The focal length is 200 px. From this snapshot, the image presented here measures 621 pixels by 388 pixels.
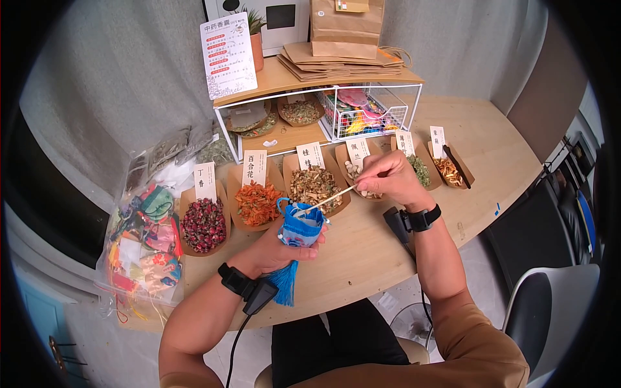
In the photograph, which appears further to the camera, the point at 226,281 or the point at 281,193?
the point at 281,193

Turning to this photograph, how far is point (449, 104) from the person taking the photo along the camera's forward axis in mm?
687

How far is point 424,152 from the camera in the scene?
47.1 centimetres

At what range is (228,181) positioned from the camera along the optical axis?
1.358ft

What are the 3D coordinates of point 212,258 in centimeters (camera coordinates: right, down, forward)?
(-19.3, 13.3, 35.5)

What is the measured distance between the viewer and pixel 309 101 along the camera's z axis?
568 mm

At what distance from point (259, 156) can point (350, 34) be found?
35.4cm

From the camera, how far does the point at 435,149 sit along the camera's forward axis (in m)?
0.486

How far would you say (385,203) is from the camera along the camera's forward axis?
0.419m

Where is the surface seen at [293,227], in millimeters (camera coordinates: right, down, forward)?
(-20, 49, 281)

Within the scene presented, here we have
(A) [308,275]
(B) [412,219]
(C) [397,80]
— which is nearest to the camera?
(B) [412,219]

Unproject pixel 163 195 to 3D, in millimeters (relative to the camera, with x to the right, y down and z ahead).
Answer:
(-359, 7, 399)

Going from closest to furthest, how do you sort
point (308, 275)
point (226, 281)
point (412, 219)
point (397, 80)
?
point (226, 281), point (412, 219), point (308, 275), point (397, 80)

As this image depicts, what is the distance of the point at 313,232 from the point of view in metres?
0.283

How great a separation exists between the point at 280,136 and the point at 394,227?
34.8cm

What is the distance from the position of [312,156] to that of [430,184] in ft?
0.998

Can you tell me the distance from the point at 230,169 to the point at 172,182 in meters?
0.174

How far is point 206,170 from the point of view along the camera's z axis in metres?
0.412

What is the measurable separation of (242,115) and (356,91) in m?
0.336

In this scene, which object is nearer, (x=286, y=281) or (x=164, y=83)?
(x=286, y=281)

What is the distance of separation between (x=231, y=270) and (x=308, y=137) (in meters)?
0.360

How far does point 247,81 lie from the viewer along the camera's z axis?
330 millimetres

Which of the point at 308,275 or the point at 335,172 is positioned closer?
the point at 308,275
